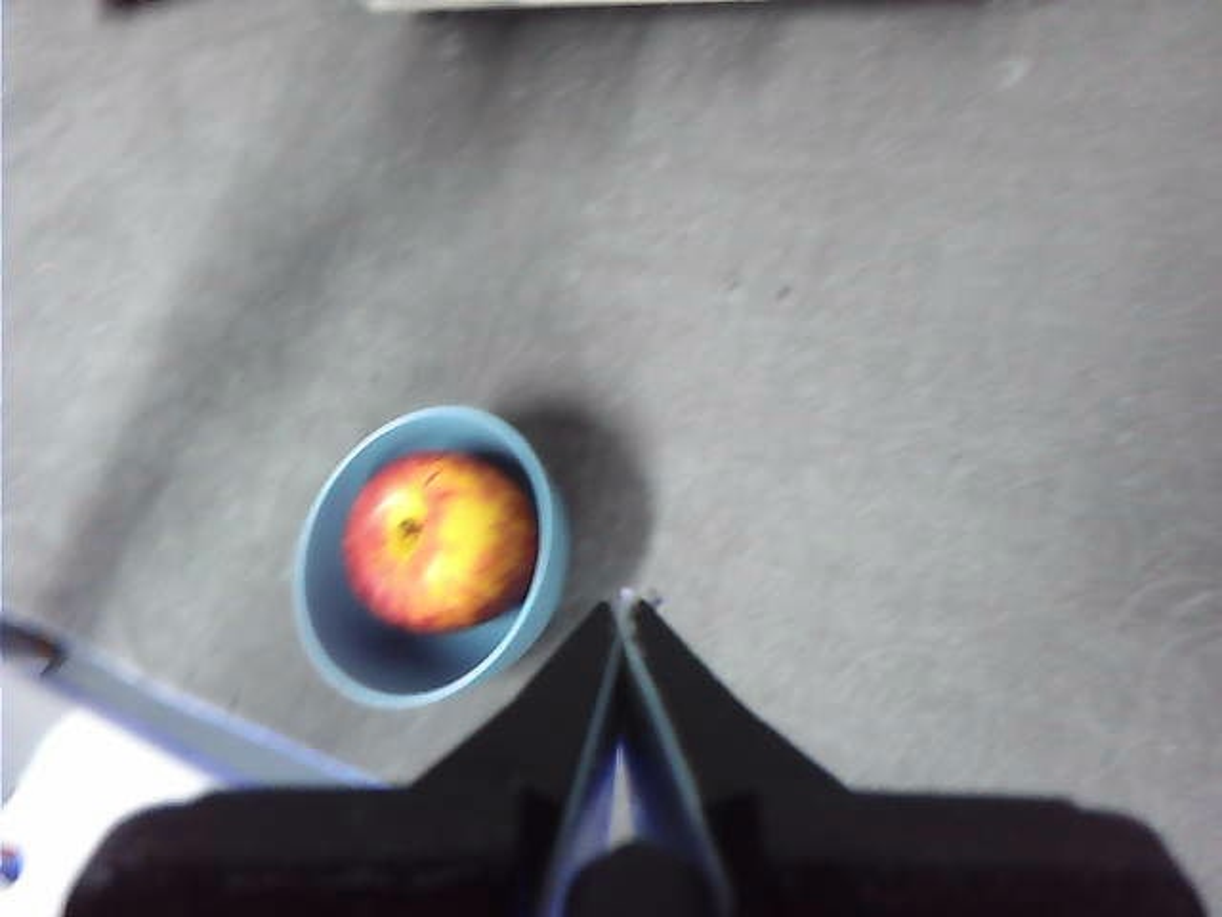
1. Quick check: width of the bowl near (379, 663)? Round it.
12 cm
